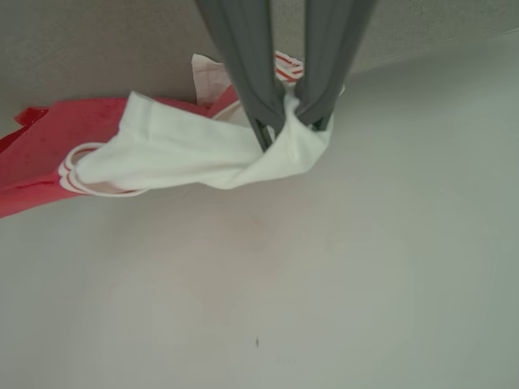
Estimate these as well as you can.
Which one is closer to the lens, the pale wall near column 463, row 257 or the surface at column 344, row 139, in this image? the pale wall near column 463, row 257
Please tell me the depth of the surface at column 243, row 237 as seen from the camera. 14.3 inches
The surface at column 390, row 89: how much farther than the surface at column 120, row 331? 4.8 inches
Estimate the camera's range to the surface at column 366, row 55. 13.0 inches
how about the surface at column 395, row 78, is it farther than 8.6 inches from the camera yep
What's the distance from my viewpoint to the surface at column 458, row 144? 13.8 inches
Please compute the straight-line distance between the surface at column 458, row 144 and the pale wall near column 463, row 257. 6.8 inches
